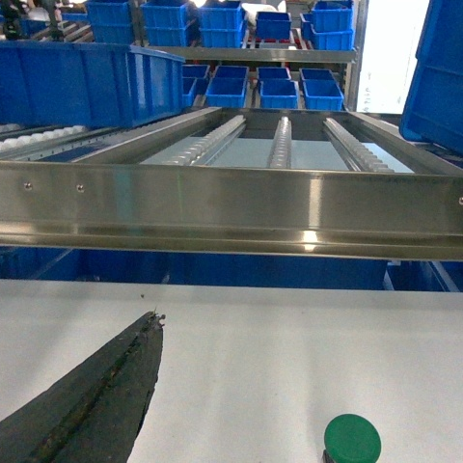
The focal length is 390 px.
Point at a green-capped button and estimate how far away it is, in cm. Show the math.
Pixel: (353, 437)
Opposite edges: (324, 438), (380, 438)
Span in the image = 380 − 324 = 56 px
Physical span ≈ 3.9 cm
Depth = focal length × physical span ÷ span in the image = 390 × 3.9 ÷ 56 = 27.2 cm
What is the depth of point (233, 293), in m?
0.505
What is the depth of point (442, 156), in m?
0.540
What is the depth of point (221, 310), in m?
0.478
